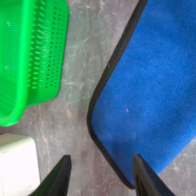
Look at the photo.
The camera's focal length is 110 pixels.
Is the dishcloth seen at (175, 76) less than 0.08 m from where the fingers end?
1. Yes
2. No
2. No

